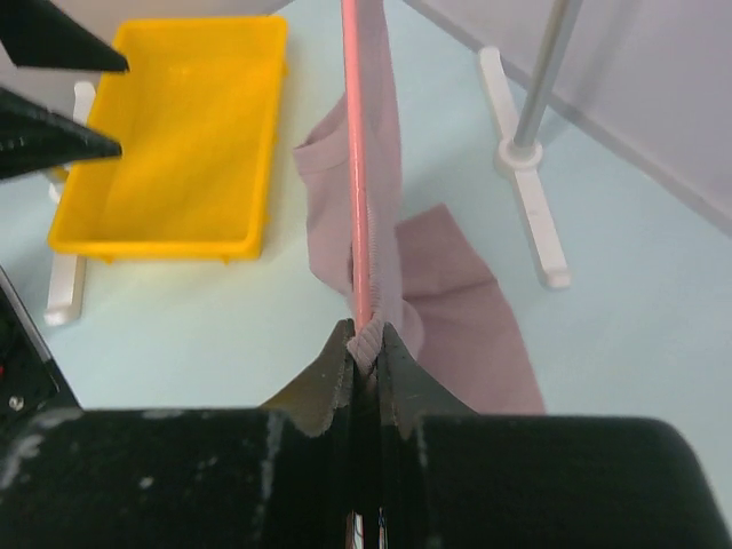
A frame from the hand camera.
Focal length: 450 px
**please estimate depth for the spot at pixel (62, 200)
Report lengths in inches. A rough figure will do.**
~21 in.

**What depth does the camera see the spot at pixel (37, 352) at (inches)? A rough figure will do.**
~20 in.

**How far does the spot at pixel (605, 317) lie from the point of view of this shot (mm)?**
~501 mm.

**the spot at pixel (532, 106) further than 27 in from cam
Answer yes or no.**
No.

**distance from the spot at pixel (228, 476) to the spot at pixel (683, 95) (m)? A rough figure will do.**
~0.63 m.

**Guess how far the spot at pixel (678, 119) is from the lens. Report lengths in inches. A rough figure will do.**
~20 in.

